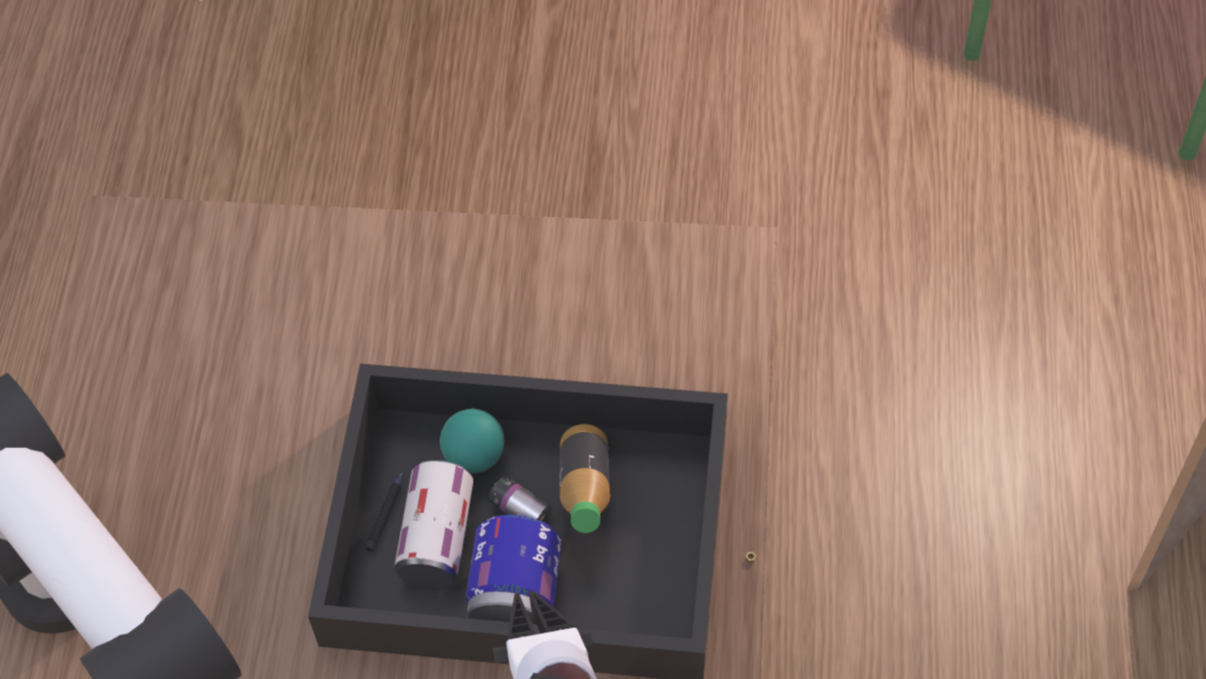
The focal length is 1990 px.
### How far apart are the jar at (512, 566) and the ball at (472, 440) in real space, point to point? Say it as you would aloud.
Seventeen centimetres

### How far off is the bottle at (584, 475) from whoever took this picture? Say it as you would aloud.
Two hundred six centimetres

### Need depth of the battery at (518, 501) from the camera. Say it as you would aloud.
Two hundred eleven centimetres

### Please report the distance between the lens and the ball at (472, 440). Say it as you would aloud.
Two hundred eleven centimetres

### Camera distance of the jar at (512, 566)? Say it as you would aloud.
Two hundred one centimetres

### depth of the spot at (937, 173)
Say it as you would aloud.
Three hundred twelve centimetres

